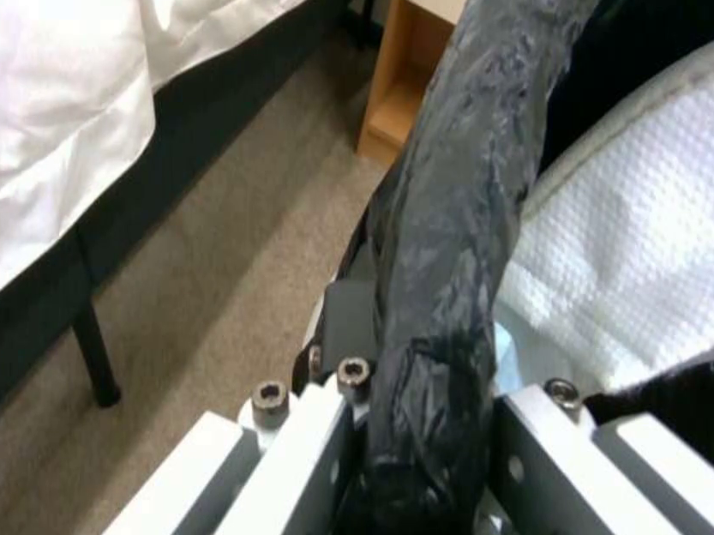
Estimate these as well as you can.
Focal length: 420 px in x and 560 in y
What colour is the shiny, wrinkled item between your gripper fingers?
Black.
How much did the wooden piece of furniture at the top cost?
I can't tell from a photo.
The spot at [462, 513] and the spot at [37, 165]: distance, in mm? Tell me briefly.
Roughly 247 millimetres.
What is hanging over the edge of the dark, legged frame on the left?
A shiny white fabric.
